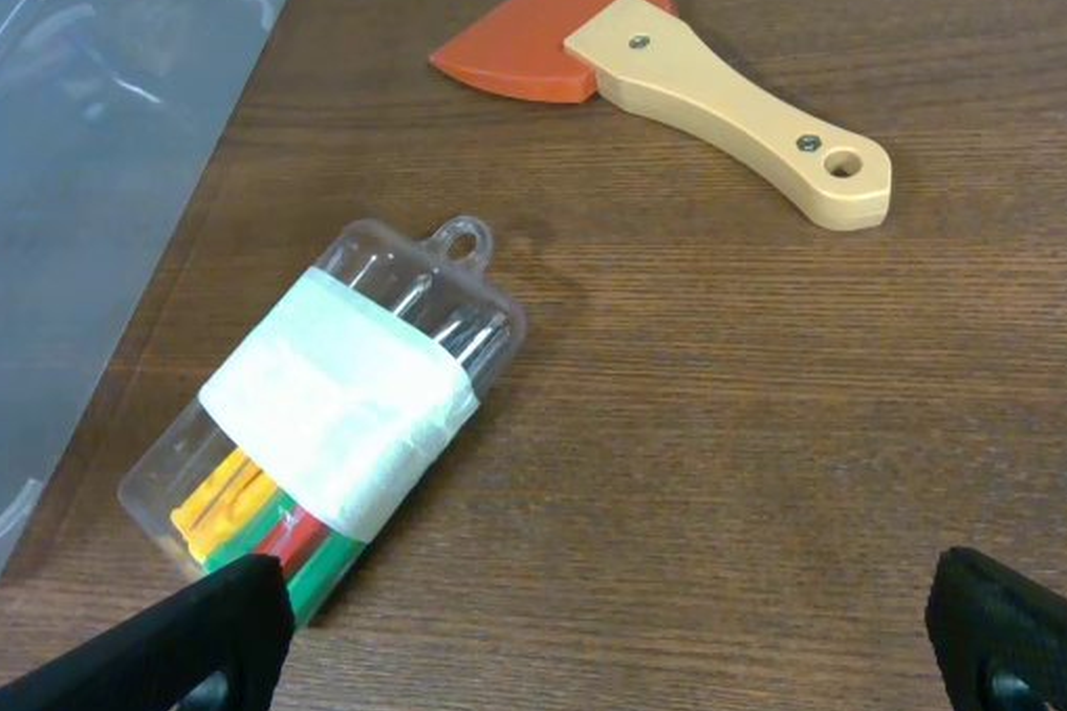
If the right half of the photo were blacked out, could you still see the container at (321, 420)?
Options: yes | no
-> yes
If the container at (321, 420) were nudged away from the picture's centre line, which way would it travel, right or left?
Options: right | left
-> left
